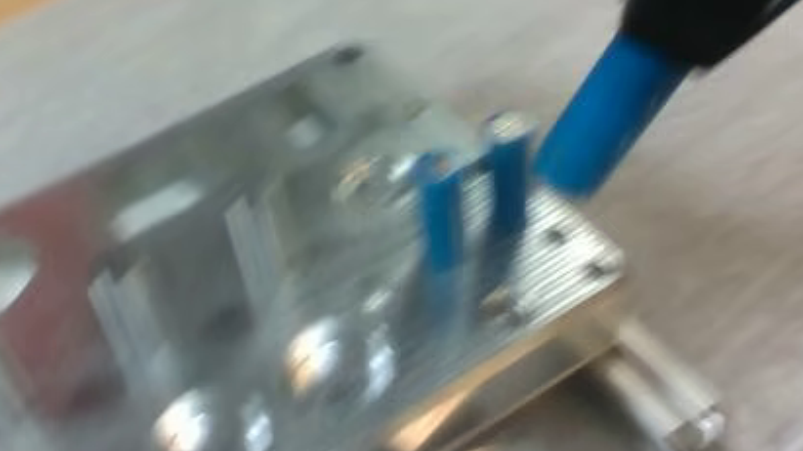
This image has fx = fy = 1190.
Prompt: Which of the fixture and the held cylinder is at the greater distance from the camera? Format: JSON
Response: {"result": "fixture"}

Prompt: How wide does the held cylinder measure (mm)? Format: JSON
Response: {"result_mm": 16}

